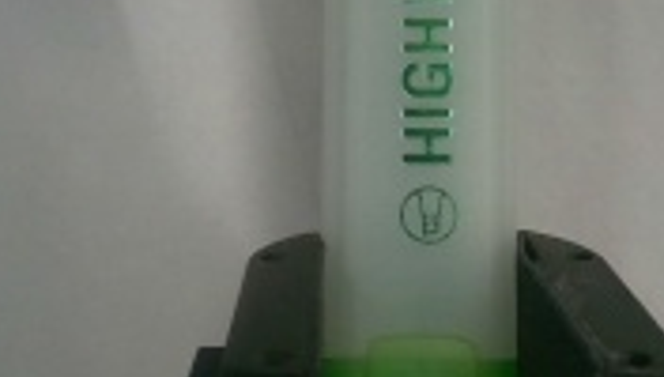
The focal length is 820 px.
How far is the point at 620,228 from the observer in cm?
13.9

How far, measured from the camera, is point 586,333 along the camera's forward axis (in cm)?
7.3

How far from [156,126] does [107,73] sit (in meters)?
0.014

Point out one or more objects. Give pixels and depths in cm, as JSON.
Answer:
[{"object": "green highlighter", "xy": [416, 145], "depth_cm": 8.6}]

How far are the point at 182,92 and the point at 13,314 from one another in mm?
48

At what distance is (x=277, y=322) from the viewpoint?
0.078 metres

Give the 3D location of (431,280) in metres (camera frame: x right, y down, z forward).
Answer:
(0.010, 0.009, 0.083)

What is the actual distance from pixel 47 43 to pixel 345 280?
0.094 metres

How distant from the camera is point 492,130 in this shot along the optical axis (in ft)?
0.284

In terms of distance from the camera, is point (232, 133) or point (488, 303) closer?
point (488, 303)

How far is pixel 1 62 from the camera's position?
0.151 m

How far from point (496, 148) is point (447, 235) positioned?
1.1 centimetres

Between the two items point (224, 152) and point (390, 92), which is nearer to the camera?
point (390, 92)

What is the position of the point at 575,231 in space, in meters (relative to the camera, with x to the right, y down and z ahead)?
(0.041, 0.007, 0.139)

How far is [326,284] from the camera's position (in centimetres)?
8.6

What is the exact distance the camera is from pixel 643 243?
13.8 centimetres

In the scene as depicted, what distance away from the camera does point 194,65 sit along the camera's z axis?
151 mm
